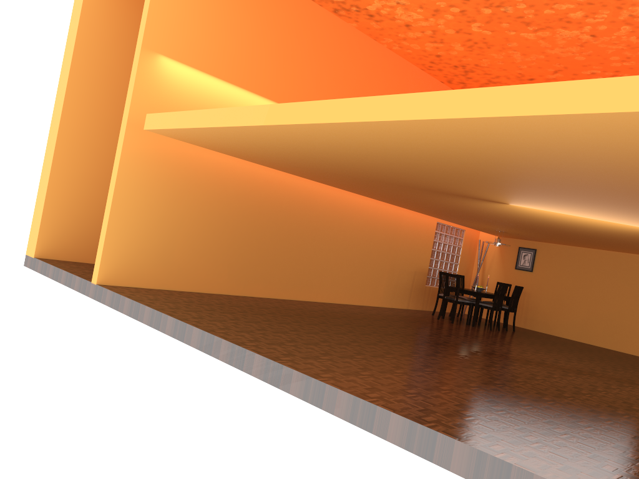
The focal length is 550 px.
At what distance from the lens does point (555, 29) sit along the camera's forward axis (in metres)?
7.22

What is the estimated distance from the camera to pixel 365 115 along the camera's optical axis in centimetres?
362

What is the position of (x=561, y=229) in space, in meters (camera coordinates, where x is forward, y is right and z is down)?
(7.83, 3.43, -0.15)

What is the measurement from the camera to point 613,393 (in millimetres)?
5163

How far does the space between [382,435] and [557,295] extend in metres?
8.34

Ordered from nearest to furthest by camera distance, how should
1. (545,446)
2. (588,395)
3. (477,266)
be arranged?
1. (545,446)
2. (588,395)
3. (477,266)

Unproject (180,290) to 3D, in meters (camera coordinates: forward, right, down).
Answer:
(6.79, -1.70, 0.63)

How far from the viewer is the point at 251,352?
4.09 metres

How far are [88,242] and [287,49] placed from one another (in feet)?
12.8

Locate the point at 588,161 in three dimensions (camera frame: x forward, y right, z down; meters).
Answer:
(3.59, 1.75, -0.50)

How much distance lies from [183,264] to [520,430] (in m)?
4.59

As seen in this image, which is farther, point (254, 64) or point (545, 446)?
point (254, 64)

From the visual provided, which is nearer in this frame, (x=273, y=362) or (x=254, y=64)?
(x=273, y=362)

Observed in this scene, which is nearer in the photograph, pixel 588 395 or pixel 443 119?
pixel 443 119

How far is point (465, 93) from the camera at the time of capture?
3.12 meters

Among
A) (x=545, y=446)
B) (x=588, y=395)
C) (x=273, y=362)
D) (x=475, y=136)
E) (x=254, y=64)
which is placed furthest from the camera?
(x=254, y=64)

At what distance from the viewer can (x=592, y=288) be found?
395 inches

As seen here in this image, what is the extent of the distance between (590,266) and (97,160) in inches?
337

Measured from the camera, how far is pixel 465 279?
1156cm

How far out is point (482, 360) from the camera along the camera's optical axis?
5.74 meters

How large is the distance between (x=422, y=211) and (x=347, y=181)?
8.29ft

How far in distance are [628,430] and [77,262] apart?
695cm

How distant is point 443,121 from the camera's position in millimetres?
3251
